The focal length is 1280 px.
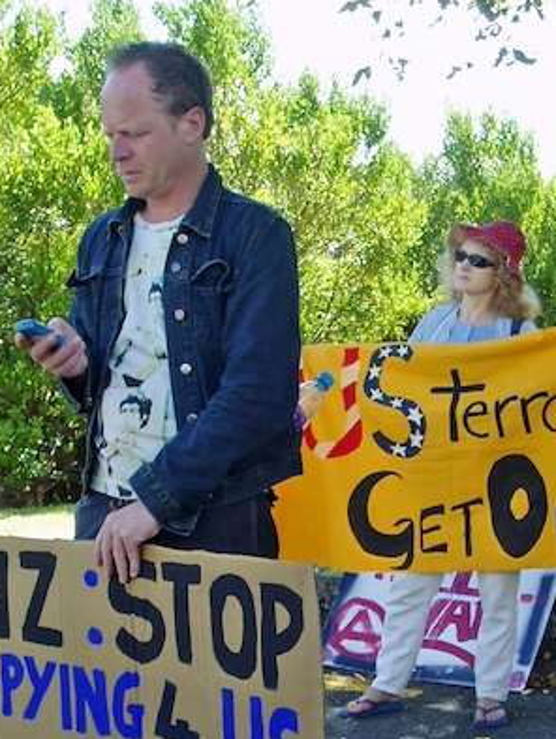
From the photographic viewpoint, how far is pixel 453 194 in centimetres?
4466

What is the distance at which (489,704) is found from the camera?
5.41 metres

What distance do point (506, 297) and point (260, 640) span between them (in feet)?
11.3

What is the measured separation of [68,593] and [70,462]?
14042 mm

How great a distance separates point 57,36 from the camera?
1698 centimetres

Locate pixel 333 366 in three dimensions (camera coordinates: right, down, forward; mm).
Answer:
(275, -12, 6370)

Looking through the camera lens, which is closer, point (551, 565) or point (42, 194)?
point (551, 565)

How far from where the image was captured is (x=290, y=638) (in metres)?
2.82

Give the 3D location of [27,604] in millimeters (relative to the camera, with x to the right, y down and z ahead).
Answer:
(-656, 616, 3324)

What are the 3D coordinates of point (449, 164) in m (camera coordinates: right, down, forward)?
(6.32, -7.52, 47.76)

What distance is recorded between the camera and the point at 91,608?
3.22 m

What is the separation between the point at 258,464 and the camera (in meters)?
3.20

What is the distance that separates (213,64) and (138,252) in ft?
69.9

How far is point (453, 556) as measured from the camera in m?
5.83

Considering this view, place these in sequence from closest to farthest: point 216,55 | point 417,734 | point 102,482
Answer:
1. point 102,482
2. point 417,734
3. point 216,55

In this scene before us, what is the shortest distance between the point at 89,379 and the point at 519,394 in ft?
10.2

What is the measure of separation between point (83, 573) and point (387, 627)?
110 inches

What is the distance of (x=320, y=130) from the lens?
2338cm

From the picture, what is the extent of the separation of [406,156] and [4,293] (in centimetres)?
2252

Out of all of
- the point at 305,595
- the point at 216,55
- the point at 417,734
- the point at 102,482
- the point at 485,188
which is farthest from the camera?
the point at 485,188

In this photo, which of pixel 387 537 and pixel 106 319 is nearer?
pixel 106 319

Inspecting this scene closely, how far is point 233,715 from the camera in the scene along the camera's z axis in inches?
115

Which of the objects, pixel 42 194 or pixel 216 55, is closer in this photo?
pixel 42 194
